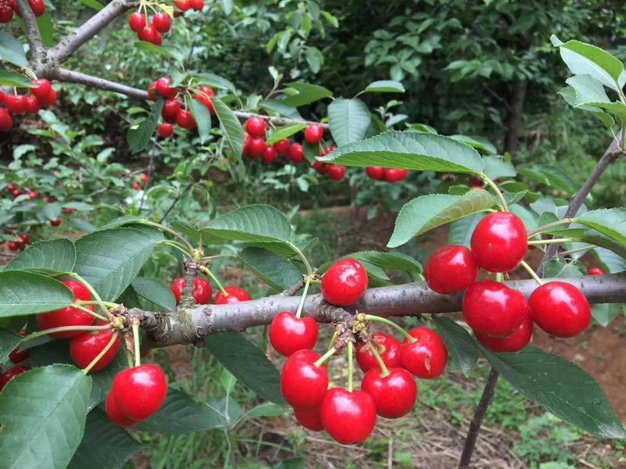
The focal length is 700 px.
Estimate the cherry cluster at (371, 358)'s real width, not how big it looks in the image. (Unit: inches)

2.4 inches.

How wide is the red cherry at (494, 308) where the fingers would close on it in inches?

0.9 inches.

What's the depth of the cherry cluster at (371, 358) in this frame in inches?

11.2 inches.

